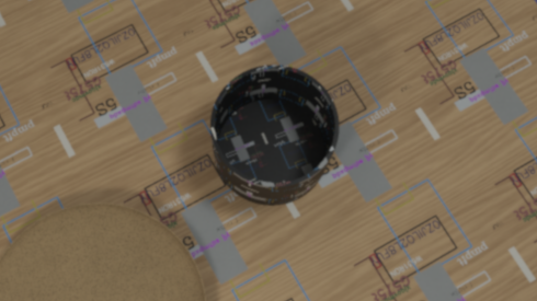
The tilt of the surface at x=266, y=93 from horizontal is 88°.
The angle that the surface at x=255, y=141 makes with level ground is 0°.
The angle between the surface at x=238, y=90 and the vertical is 1°.
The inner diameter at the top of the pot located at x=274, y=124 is 0.14 meters.
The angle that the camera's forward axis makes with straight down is 17°.
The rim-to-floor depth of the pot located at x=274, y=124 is 0.10 meters.
